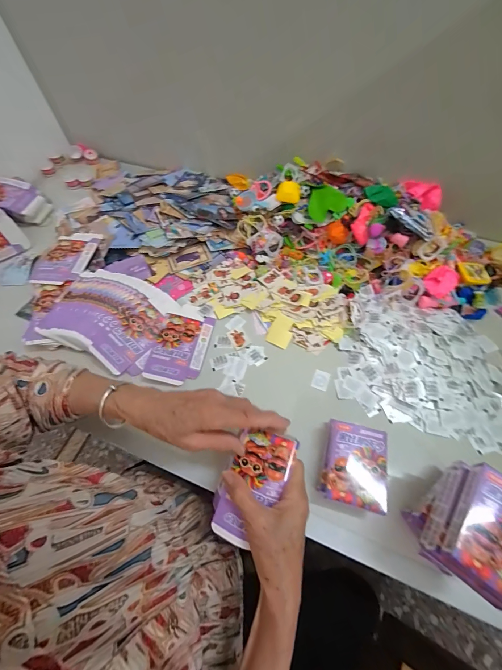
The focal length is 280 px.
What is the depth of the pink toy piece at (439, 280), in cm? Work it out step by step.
Edge pixels: (428, 294), (454, 269)
Actual span ≈ 5.9 cm
Span in the image = √((454 - 428)² + (294 - 269)²) = 36 px
Depth = focal length · actual span / span in the image = 280 · 5.9 / 36 = 45.9 cm
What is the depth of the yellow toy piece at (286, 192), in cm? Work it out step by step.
Edge pixels: (275, 192), (300, 192)
Actual span ≈ 5.0 cm
Span in the image = 300 - 275 = 25 px
Depth = focal length · actual span / span in the image = 280 · 5.0 / 25 = 56.0 cm
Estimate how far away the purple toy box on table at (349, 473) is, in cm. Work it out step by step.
Edge pixels: (353, 423), (353, 506)
Actual span ≈ 10.4 cm
Span in the image = 506 - 423 = 83 px
Depth = focal length · actual span / span in the image = 280 · 10.4 / 83 = 35.1 cm
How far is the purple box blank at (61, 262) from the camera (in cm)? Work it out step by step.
Edge pixels: (39, 284), (93, 234)
Actual span ≈ 14.2 cm
Span in the image = √((93 - 39)² + (284 - 234)²) = 74 px
Depth = focal length · actual span / span in the image = 280 · 14.2 / 74 = 53.7 cm
